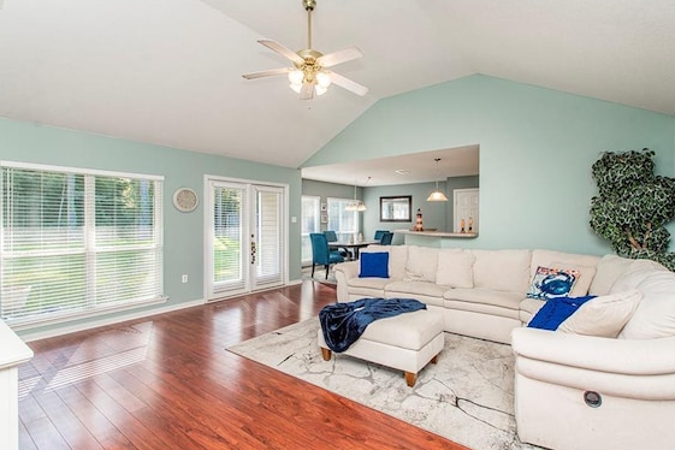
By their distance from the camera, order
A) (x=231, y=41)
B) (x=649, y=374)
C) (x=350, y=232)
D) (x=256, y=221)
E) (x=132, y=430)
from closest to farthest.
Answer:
1. (x=649, y=374)
2. (x=132, y=430)
3. (x=231, y=41)
4. (x=256, y=221)
5. (x=350, y=232)

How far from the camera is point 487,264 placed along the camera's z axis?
13.1 ft

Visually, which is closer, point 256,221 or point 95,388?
point 95,388

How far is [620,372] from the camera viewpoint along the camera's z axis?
1567mm

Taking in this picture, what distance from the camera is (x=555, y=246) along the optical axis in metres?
4.01

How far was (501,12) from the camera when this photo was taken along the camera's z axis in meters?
2.42

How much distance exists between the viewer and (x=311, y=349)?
3408mm

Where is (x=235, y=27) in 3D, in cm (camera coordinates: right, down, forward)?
(-100, -195, 333)

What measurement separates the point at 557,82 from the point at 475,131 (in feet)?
3.71

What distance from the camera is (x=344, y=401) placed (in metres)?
2.46

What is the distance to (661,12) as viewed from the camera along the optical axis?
181cm

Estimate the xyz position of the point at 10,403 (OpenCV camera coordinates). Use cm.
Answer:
(-129, 71, 140)

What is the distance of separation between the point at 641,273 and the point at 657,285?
1.84 feet

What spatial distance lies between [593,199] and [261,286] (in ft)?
17.3

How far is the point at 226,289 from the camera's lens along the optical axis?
5.78 metres

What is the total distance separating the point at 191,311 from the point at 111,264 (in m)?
1.22

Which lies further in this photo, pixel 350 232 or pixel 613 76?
pixel 350 232

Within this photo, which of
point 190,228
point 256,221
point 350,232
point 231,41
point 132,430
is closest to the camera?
point 132,430

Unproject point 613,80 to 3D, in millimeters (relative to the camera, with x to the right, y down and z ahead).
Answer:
(2555, -1344, 2945)

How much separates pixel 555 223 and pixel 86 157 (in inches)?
231

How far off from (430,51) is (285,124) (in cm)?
245

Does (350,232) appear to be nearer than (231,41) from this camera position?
No

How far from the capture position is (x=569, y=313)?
207 cm
